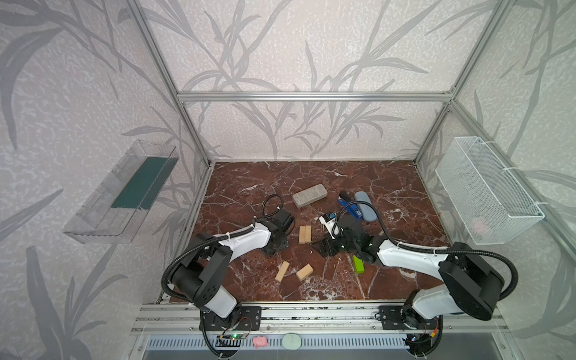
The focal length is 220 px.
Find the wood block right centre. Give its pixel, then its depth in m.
(307, 231), 0.956 m
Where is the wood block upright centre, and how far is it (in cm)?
(301, 231), 95.3 cm
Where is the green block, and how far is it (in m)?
(359, 268), 0.837 m
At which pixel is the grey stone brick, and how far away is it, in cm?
(301, 199), 103.9 cm
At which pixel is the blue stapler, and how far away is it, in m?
(353, 209), 0.993 m
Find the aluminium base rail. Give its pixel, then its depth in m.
(166, 318), 0.764 m
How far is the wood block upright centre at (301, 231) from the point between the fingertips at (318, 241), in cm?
11.4
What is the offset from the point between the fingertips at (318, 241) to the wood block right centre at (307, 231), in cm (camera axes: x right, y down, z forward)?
-3.8, -1.4, 9.7
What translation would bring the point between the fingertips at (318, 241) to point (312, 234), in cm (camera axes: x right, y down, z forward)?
-1.8, -0.3, 9.8
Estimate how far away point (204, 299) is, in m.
0.452
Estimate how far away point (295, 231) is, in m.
0.966
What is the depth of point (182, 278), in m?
0.457
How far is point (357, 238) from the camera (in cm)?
67.5
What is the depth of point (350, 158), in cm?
128.7
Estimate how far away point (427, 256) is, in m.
0.505
